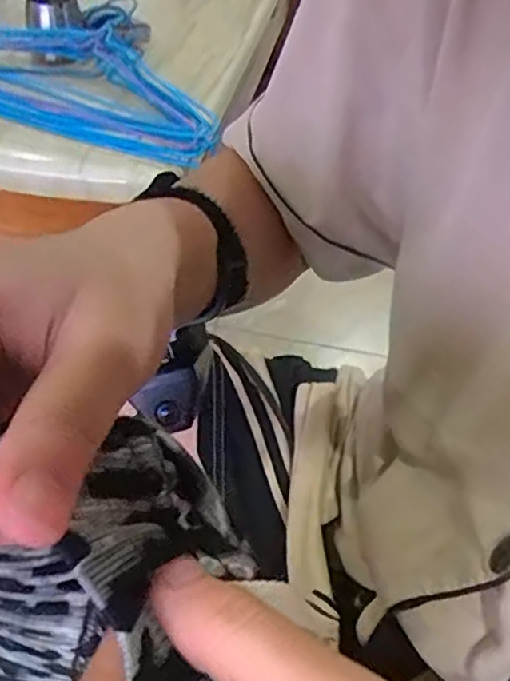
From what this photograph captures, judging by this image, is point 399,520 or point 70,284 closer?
point 70,284

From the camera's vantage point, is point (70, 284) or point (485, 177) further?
point (485, 177)

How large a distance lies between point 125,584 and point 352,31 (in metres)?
0.24

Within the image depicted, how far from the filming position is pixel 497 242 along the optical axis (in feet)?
0.79

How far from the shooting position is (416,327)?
29.0 cm

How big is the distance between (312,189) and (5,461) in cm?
23.2

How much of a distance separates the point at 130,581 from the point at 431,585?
18.8 cm

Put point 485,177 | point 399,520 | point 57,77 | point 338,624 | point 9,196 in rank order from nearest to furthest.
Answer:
point 485,177 → point 399,520 → point 338,624 → point 9,196 → point 57,77

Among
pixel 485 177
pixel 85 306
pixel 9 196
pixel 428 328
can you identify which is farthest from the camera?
pixel 9 196

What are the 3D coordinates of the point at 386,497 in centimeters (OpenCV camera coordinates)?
(6.9, 8.3, 33.0)

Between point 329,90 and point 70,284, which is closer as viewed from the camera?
point 70,284

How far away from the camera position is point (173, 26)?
0.91 meters

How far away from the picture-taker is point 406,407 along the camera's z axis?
31.2cm

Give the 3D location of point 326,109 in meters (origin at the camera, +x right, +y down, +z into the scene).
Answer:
(0.031, -0.102, 0.293)

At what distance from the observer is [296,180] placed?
0.32 meters

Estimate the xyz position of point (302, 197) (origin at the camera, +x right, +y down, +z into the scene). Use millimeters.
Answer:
(23, -70, 321)

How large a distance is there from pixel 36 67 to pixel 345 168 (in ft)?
2.02

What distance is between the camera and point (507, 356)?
0.25 m

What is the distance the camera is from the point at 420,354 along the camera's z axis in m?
0.29

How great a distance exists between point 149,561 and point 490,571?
177 mm

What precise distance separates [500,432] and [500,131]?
0.12 m

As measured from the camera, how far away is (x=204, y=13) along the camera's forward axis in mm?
960

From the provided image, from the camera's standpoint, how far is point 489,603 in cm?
26.4
